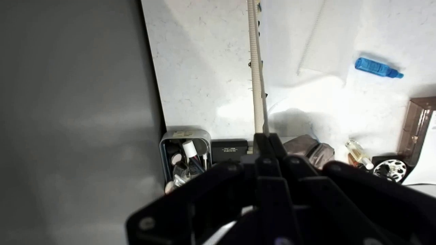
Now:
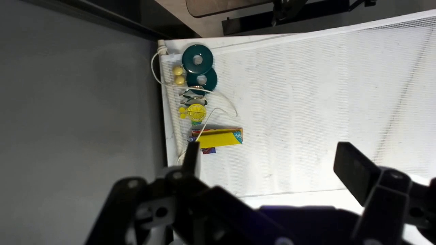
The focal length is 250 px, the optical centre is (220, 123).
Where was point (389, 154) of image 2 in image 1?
[310, 59]
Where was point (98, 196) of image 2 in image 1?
[116, 91]
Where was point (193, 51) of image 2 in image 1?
out of view
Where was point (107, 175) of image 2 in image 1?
[119, 78]
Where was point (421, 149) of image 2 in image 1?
[330, 54]
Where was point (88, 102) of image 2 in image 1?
[101, 29]
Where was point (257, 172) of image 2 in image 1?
[221, 78]
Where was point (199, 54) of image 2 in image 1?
out of view
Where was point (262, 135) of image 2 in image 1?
[223, 50]
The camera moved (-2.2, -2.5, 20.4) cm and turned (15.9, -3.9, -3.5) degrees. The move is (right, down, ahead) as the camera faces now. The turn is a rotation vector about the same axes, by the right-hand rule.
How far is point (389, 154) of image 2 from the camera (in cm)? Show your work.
Match in image 1: (310, 59)
Lens distortion: small
Without the rotation = (310, 59) rotated by (-15.9, 3.9, 3.5) degrees = (329, 135)
Shift in x = 329 − 389 = -60 px
Pixels from centre = 329 − 220 = 109 px
Depth = (focal length × move right − pixels from centre × move ahead) ÷ shift = (250 × (-2.2) − 109 × 20.4) ÷ (-60) = (-550 − 2223.6) ÷ (-60) = -2773.6 ÷ (-60) = 46.2 cm
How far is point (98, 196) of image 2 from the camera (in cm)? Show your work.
Match in image 1: (116, 91)
Lens distortion: small
Without the rotation = (116, 91) rotated by (-15.9, 3.9, 3.5) degrees = (135, 155)
Shift in y = 155 − 196 = -41 px
Pixels from centre = 155 − 123 = 32 px
Depth = (focal length × move down − pixels from centre × move ahead) ÷ shift = (250 × (-2.5) − 32 × 20.4) ÷ (-41) = (-625 − 652.8) ÷ (-41) = -1277.8 ÷ (-41) = 31.2 cm
